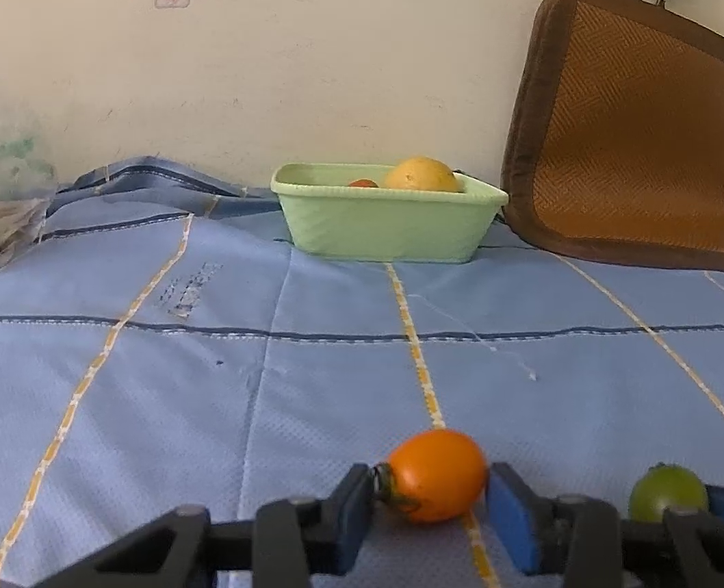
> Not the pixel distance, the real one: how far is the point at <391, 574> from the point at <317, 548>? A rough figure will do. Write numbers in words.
Five centimetres
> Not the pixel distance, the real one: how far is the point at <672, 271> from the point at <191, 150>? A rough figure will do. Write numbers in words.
Forty-six centimetres
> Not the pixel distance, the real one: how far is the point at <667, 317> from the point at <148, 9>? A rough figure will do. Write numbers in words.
Fifty centimetres
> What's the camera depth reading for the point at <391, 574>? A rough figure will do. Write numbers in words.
Thirteen centimetres
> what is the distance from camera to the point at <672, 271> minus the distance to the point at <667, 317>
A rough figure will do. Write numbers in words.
Nine centimetres
